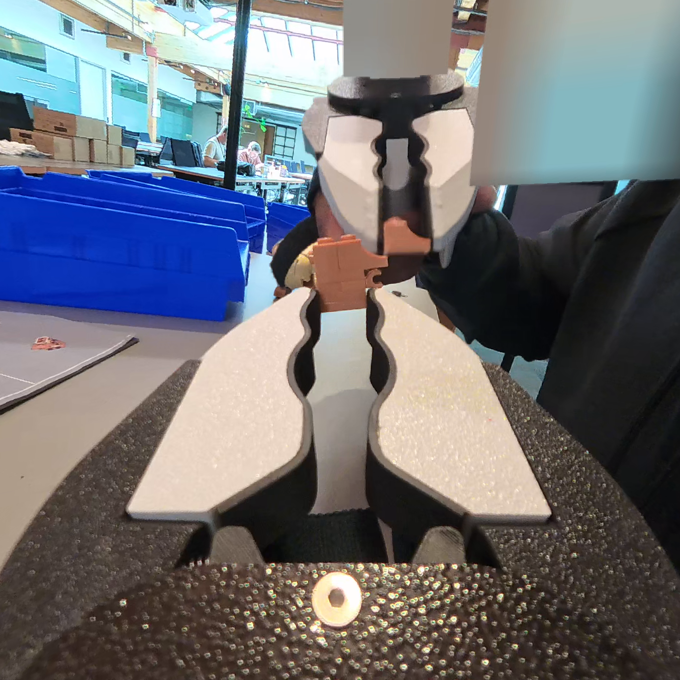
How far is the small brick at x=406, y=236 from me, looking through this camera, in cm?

13.5 cm

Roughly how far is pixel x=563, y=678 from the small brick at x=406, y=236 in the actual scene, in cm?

11.6 cm

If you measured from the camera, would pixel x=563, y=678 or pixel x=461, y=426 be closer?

Pixel x=563, y=678

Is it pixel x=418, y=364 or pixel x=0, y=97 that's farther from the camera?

Pixel x=0, y=97

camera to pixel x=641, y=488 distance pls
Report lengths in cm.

20.6 cm

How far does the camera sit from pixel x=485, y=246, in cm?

33.8 cm

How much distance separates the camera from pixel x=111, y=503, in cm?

6.5 cm

